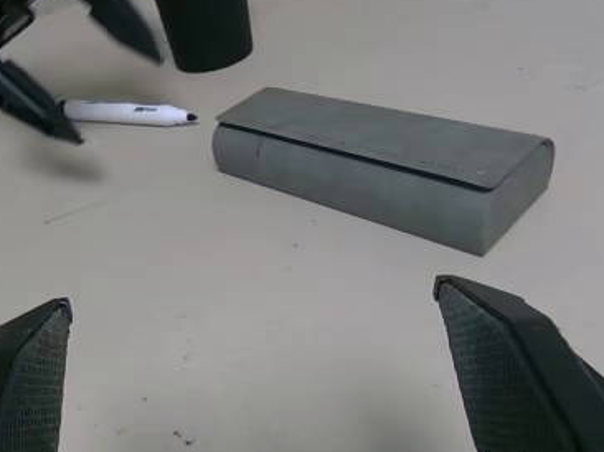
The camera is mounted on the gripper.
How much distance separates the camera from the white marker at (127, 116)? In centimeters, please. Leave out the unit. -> 38.6
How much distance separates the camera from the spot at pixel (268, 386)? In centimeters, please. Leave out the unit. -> 21.4
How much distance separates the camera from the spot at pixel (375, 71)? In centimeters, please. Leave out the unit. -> 39.7
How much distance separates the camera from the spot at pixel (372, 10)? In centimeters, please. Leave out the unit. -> 47.9
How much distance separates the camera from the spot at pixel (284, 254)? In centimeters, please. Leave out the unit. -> 26.8
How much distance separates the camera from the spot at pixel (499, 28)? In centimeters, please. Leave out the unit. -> 42.0
